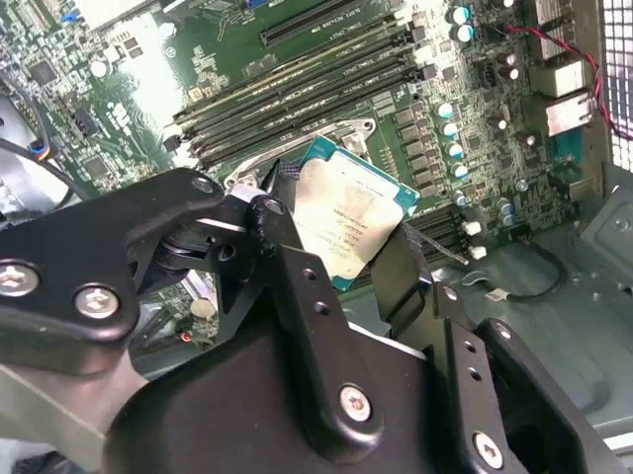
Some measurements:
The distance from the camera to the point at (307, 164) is 0.140 metres.
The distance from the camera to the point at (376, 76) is 0.225 metres.
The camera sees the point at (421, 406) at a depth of 0.081 metres.
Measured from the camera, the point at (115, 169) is 0.251 metres away.
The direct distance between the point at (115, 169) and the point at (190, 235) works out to 0.180 metres.
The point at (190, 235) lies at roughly 0.104 metres from the camera.
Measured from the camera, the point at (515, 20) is 0.212 metres away.
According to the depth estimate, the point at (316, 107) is 0.233 metres from the camera.
